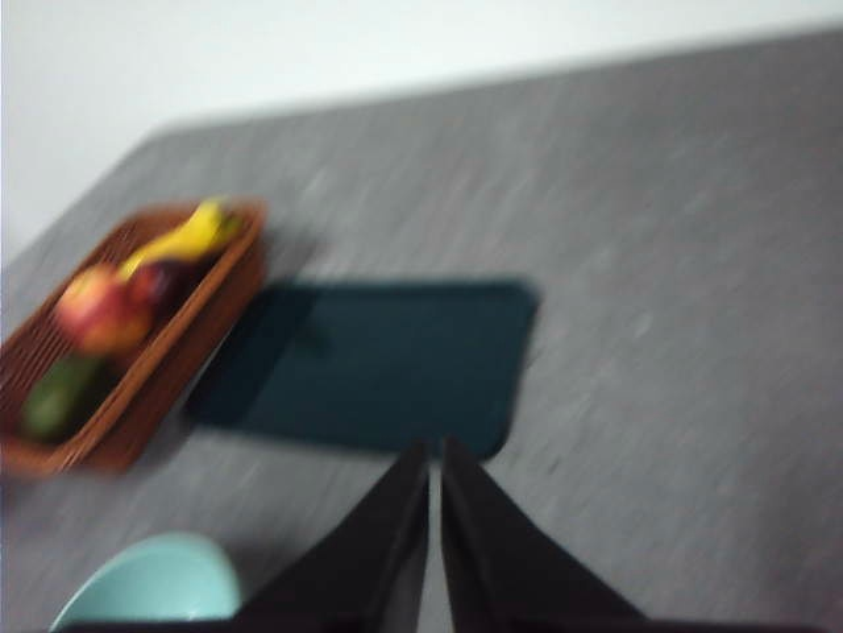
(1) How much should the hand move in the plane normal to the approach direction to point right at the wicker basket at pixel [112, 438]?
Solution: left: 232 millimetres, down: 168 millimetres
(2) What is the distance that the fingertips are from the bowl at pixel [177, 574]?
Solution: 291 millimetres
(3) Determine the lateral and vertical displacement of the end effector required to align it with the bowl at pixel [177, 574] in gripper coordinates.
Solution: left: 147 millimetres, down: 192 millimetres
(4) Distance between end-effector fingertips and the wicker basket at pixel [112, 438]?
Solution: 392 millimetres
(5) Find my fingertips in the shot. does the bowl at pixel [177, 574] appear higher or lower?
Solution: lower
